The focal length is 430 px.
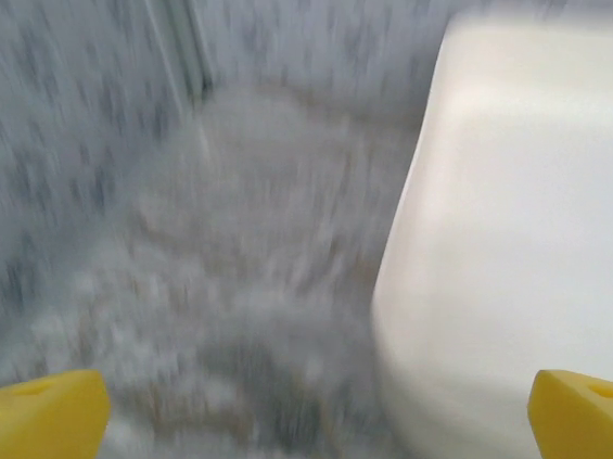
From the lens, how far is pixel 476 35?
1.212ft

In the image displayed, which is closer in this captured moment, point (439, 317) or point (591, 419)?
point (591, 419)

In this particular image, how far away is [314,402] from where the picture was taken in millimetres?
227

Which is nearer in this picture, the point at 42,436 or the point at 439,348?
the point at 42,436

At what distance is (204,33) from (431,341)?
1.374 feet

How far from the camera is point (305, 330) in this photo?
258 mm

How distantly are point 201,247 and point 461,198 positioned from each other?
19.9 centimetres

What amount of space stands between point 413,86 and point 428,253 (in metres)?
0.246

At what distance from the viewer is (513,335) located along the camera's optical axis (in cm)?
24.2

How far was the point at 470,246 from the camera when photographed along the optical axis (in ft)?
0.950

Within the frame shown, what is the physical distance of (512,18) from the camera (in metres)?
0.391

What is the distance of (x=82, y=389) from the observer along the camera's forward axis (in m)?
0.086

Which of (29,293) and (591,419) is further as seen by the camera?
(29,293)

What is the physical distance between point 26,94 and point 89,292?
0.523 ft

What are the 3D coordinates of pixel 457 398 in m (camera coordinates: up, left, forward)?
(-0.088, -0.079, 0.218)

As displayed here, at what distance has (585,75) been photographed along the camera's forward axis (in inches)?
14.64

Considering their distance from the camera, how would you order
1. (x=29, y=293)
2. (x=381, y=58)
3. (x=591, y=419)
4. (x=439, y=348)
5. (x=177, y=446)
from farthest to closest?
(x=381, y=58) → (x=29, y=293) → (x=439, y=348) → (x=177, y=446) → (x=591, y=419)

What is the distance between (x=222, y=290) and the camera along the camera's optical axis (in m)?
0.283

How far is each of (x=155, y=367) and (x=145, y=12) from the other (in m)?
0.364

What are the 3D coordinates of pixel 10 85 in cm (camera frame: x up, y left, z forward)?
(10.3, 21.2, 30.6)

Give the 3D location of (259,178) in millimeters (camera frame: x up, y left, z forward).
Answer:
(43, 39, 362)

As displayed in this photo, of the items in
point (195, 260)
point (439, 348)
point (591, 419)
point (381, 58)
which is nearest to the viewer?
point (591, 419)

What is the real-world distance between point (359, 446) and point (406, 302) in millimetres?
87
